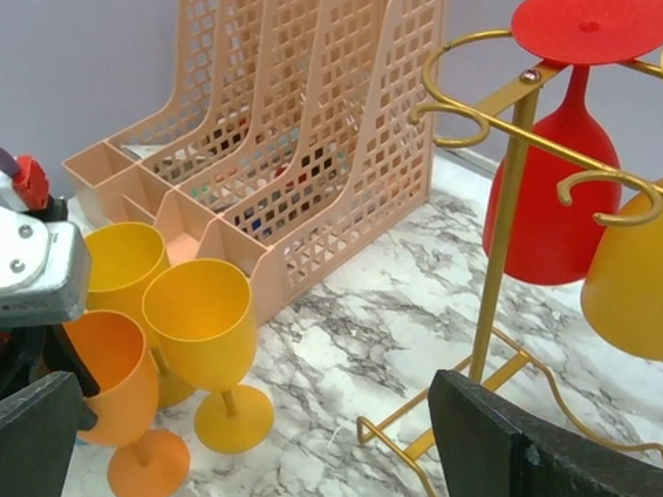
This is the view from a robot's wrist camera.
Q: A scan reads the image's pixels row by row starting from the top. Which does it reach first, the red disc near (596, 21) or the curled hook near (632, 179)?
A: the red disc
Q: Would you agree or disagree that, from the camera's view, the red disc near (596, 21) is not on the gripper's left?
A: agree
